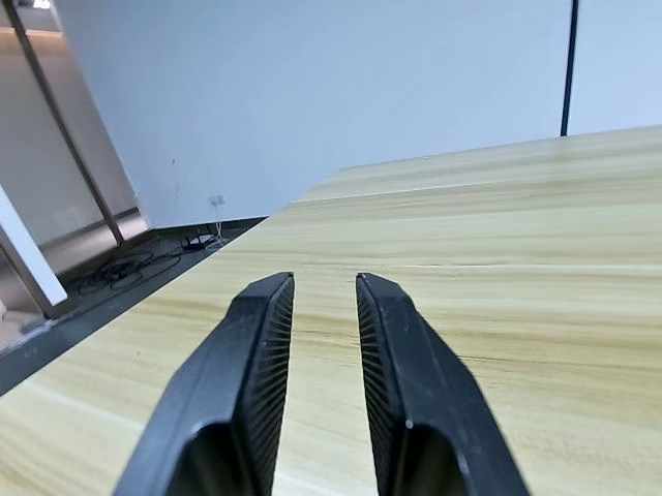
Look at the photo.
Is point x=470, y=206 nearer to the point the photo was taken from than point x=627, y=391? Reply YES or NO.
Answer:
NO
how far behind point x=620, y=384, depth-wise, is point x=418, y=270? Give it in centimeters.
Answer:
14.9
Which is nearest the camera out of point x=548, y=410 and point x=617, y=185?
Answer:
point x=548, y=410
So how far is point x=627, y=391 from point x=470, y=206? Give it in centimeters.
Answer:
31.8
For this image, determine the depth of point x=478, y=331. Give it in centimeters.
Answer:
21.4
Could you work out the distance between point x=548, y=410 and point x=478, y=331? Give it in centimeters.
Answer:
6.6
